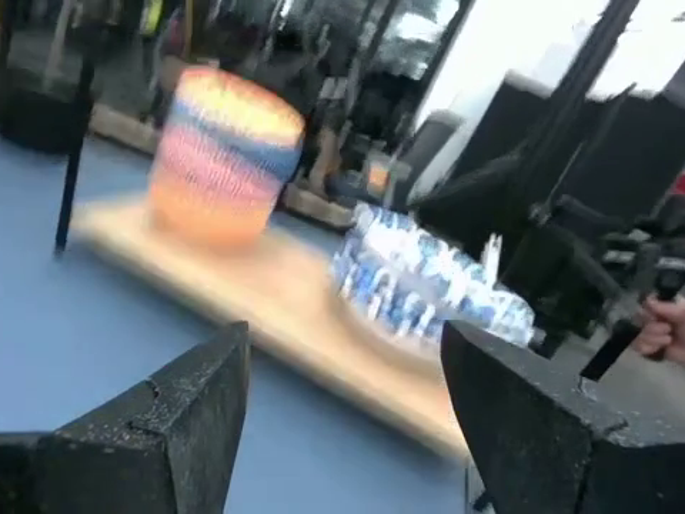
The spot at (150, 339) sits 13.6 inches from the camera.
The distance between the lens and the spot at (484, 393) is 3.5 inches.
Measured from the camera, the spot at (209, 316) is 15.9 inches away.
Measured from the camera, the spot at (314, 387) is 15.3 inches away.
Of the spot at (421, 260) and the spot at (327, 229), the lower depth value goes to the spot at (421, 260).
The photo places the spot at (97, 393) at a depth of 11.0 inches.
